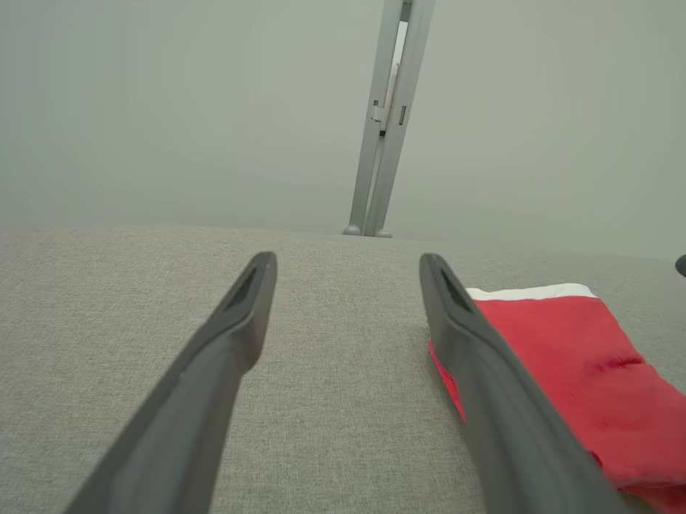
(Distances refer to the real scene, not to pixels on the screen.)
> How much is the distance from the spot at pixel x=160, y=128 to the spot at pixel x=35, y=255? Answer in a sentence.
The spot at pixel x=160, y=128 and the spot at pixel x=35, y=255 sit about 38.3 centimeters from each other.
> What is the direct line distance between the spot at pixel x=406, y=451 and the spot at pixel x=329, y=219? Answer in a sentence.
Measured point to point, the spot at pixel x=406, y=451 and the spot at pixel x=329, y=219 are 59.2 centimeters apart.
> Tell me how far it is between the spot at pixel x=131, y=255 and the spot at pixel x=555, y=181. Answer in a sentence.
Taking depth into account, the spot at pixel x=131, y=255 and the spot at pixel x=555, y=181 are 82.4 centimeters apart.
> Find the distance between the spot at pixel x=329, y=219 and the camera. Answer in a sentence.
The range from the camera to the spot at pixel x=329, y=219 is 77.1 centimeters.
> Which lies at the greater depth: the spot at pixel x=160, y=128 or the spot at pixel x=406, y=451? Answer in a sentence.
Comparing the spot at pixel x=406, y=451 and the spot at pixel x=160, y=128, the more distant object is the spot at pixel x=160, y=128.
